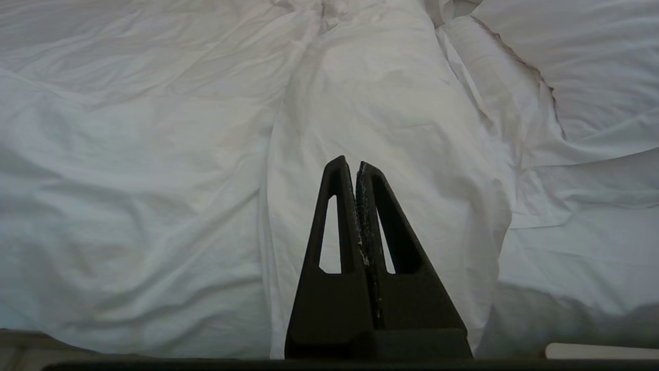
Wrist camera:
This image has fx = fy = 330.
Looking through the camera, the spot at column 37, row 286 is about 15.2 in away.
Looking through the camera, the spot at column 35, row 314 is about 15.5 in away.
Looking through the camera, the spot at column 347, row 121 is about 17.7 in away.
